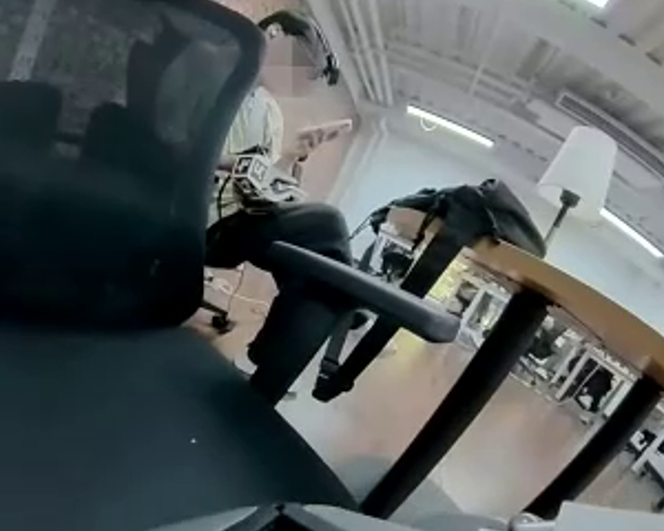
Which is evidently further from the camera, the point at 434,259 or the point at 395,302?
the point at 434,259

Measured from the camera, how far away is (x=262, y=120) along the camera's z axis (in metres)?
1.119

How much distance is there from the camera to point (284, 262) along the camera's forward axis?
0.401 metres

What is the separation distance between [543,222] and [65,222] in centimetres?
578.6

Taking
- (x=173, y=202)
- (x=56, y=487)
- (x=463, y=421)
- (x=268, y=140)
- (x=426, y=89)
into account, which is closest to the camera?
(x=56, y=487)

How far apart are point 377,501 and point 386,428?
2.639ft

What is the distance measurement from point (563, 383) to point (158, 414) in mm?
5019

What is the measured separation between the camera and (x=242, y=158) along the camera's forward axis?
88.1 centimetres

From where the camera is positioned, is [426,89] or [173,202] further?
[426,89]

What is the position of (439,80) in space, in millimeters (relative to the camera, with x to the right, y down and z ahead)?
(1326, -2261, 4007)

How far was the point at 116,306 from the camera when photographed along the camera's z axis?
0.412m

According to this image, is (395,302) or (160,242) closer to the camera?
(395,302)

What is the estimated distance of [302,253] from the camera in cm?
39.1

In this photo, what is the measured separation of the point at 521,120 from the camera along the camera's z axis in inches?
157.73

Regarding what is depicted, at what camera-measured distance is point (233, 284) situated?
2.069 metres

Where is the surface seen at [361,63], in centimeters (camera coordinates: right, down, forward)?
(43.0, -255.4, 413.6)

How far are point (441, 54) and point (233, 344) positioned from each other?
4.025 m

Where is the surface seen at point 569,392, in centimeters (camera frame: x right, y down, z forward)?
(321.2, 148.9, 386.2)

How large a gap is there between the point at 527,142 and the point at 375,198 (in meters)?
2.346

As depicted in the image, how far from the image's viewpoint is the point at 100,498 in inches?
5.98

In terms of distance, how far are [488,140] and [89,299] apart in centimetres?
530.4

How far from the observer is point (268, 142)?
1149 millimetres

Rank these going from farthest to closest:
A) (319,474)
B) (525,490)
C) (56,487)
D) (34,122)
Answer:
1. (525,490)
2. (34,122)
3. (319,474)
4. (56,487)
